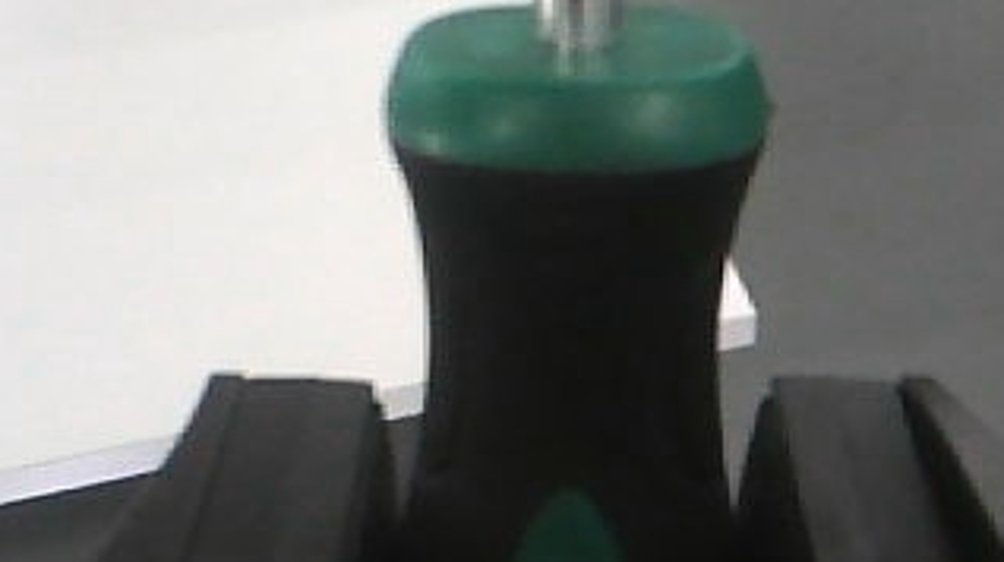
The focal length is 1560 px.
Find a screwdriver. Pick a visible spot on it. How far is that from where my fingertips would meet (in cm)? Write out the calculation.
Where the fingertips would meet: pixel (575, 461), depth ≈ 12.0 cm
Screwdriver: pixel (573, 134), depth ≈ 9.7 cm
Ahead = object depth − fingertip depth = 9.7 − 12.0 = -2.3 cm
Right of the fingertips ≈ 0.0 cm
Down from the fingertips ≈ -2.6 cm
Total distance = √(ahead² + right² + down²) = √((-2.3)² + 0.0² + (-2.6)²) = 3.5 cm
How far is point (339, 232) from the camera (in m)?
0.78
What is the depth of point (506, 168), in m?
0.10
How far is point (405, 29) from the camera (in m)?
0.86
